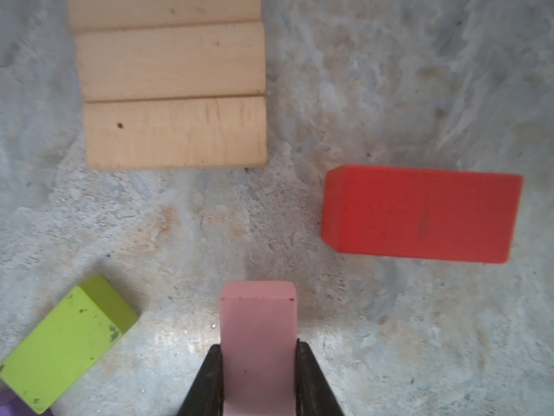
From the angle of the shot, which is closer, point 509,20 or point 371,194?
point 371,194

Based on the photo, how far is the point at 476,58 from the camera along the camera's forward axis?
0.111 metres

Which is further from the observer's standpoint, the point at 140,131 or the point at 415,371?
the point at 415,371

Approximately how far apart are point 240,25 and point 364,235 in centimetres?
8.8

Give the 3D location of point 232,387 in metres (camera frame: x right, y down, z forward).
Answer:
(-0.017, 0.065, 0.086)

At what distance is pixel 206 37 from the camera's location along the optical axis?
3.69 inches

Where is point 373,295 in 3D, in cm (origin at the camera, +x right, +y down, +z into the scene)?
(4.7, 4.1, 11.7)

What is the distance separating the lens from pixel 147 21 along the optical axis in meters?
0.092

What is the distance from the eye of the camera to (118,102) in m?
0.094

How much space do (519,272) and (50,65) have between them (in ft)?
0.782

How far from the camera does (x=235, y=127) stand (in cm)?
9.5

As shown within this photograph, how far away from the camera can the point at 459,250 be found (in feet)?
0.284

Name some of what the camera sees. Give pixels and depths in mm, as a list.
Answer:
- tan bars (173, 90): 94 mm
- pink block (258, 317): 86 mm

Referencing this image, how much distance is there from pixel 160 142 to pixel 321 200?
0.075m

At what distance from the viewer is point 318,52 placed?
10.8cm

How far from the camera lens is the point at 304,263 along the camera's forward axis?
4.51 inches

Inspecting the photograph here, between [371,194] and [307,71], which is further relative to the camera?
[307,71]

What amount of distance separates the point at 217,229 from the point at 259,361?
0.184 feet
